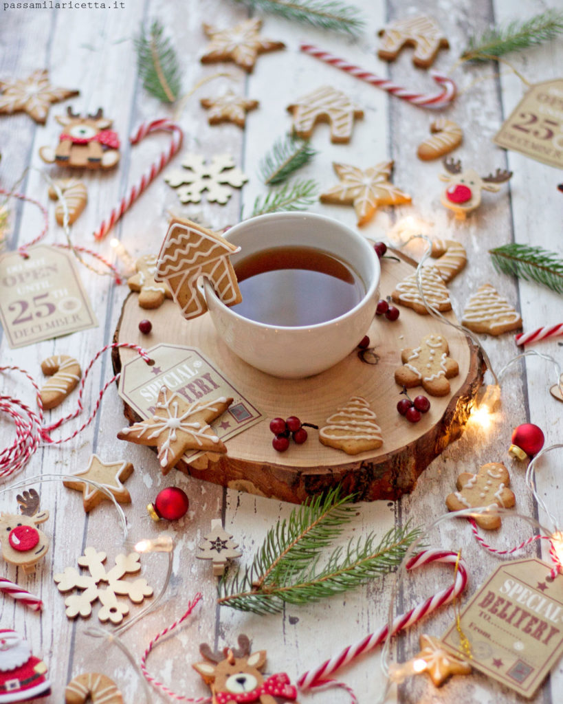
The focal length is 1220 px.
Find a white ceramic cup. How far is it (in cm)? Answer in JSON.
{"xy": [297, 339], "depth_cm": 65.6}
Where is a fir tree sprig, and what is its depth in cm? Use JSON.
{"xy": [303, 556], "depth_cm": 65.5}
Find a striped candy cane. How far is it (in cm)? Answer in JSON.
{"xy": [396, 623], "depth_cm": 63.8}
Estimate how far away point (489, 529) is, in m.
0.677
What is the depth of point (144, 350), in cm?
71.6
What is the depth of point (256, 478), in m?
0.676
